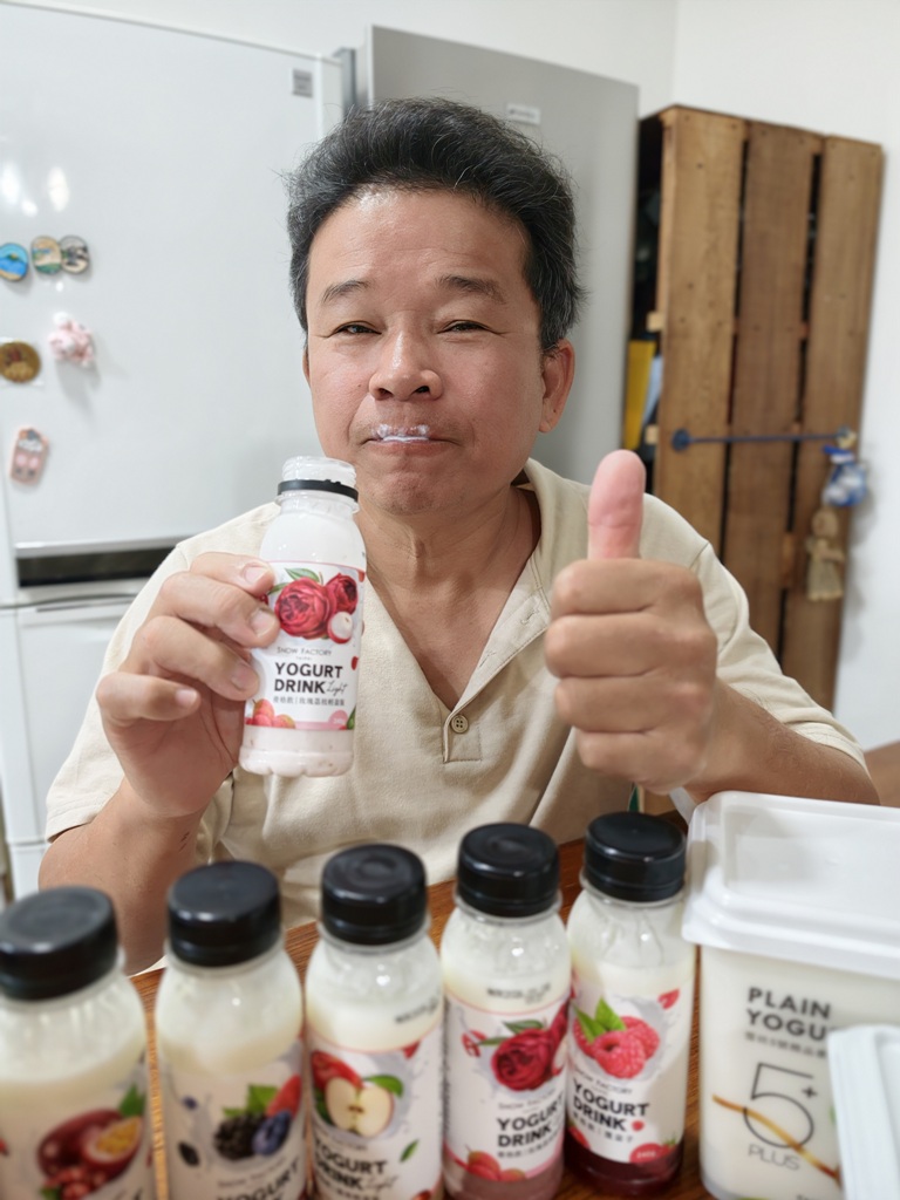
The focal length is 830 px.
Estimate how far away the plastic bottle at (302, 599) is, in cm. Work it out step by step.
Endpoints: (319, 457), (294, 776)
Actual size ≈ 16.3 cm
Apparent size = √((319 - 294)² + (776 - 457)²) = 320 px
Depth = focal length · actual size / apparent size = 830 · 16.3 / 320 = 42.3 cm
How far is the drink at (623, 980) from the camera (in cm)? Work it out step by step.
Endpoints: (630, 811), (630, 1193)
Actual size ≈ 17.1 cm
Apparent size = 1193 - 811 = 382 px
Depth = focal length · actual size / apparent size = 830 · 17.1 / 382 = 37.2 cm
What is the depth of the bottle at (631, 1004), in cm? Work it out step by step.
Endpoints: (629, 812), (629, 1193)
Actual size ≈ 17.0 cm
Apparent size = 1193 - 812 = 381 px
Depth = focal length · actual size / apparent size = 830 · 17.0 / 381 = 37.0 cm
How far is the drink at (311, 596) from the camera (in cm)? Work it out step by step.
Endpoints: (319, 458), (295, 776)
Actual size ≈ 16.3 cm
Apparent size = √((319 - 295)² + (776 - 458)²) = 319 px
Depth = focal length · actual size / apparent size = 830 · 16.3 / 319 = 42.4 cm
